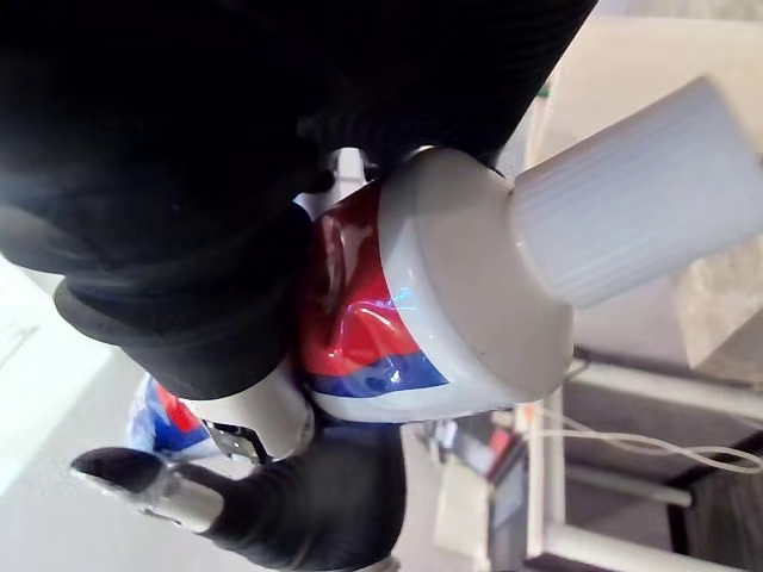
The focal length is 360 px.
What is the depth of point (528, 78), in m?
0.060
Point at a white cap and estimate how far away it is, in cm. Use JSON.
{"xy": [658, 191], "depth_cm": 5.6}
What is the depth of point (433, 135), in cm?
7.1
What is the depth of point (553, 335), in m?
0.072
